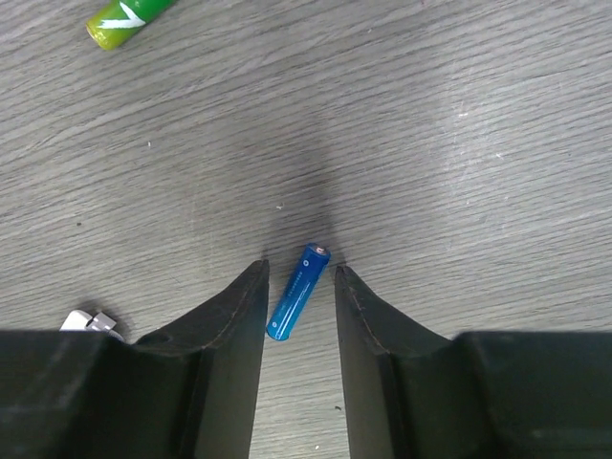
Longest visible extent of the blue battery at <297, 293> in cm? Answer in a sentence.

The object referred to as the blue battery at <297, 293> is roughly 4.2 cm long.

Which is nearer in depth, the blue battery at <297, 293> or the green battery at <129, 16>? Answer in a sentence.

The blue battery at <297, 293> and the green battery at <129, 16> differ in depth, and the closer of them is the green battery.

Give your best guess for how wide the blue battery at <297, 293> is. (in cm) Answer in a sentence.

Side to side, the width of the blue battery at <297, 293> is about 1.0 cm.

